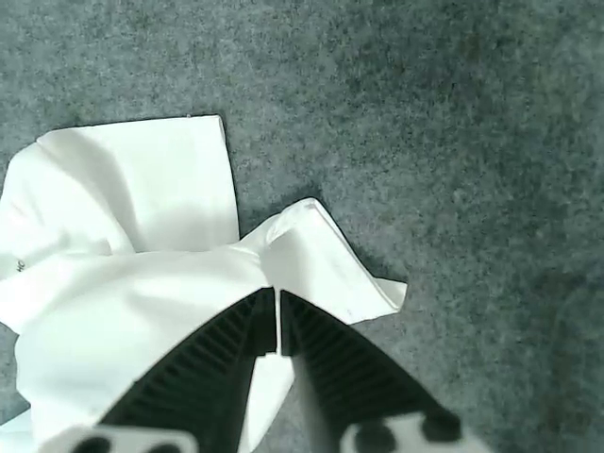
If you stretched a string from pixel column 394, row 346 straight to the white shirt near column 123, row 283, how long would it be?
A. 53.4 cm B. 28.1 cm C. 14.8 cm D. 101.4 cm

C. 14.8 cm

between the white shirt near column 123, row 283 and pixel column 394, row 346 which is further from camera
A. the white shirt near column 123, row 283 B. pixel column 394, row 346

B. pixel column 394, row 346

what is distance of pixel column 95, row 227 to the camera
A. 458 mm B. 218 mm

B. 218 mm

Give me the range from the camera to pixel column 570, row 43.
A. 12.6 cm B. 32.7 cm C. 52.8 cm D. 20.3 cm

D. 20.3 cm

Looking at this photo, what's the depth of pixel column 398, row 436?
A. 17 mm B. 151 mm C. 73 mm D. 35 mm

C. 73 mm

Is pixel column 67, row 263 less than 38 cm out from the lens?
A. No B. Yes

B. Yes

